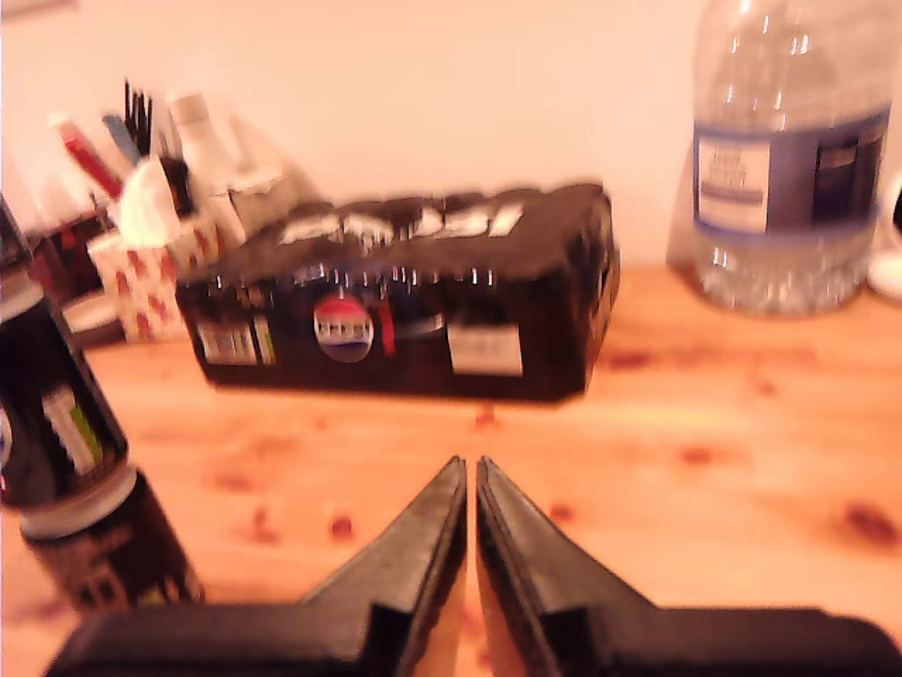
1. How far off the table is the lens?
0.303 metres.
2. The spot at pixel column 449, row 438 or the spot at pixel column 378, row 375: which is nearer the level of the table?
The spot at pixel column 449, row 438.
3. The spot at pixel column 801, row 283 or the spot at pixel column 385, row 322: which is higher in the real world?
The spot at pixel column 385, row 322.
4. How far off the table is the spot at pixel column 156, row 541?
0.068 metres.
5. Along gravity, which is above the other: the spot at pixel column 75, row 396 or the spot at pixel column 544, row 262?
The spot at pixel column 75, row 396.
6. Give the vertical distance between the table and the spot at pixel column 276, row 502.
0.000 metres.
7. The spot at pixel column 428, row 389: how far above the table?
0.015 metres.
